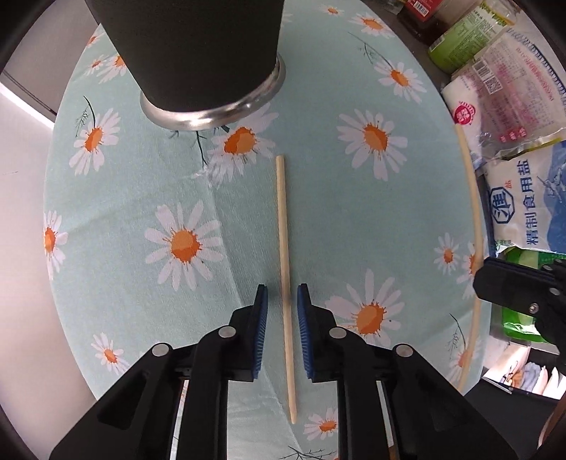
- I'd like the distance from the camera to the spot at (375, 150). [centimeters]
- About 14 centimeters.
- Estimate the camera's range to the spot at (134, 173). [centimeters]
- About 12 centimeters.
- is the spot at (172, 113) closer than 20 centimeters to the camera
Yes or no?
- Yes.
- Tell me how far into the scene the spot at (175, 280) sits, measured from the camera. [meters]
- About 0.12 meters.
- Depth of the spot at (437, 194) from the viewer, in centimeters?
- About 15 centimeters.
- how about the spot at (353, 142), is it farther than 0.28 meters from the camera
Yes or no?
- No.
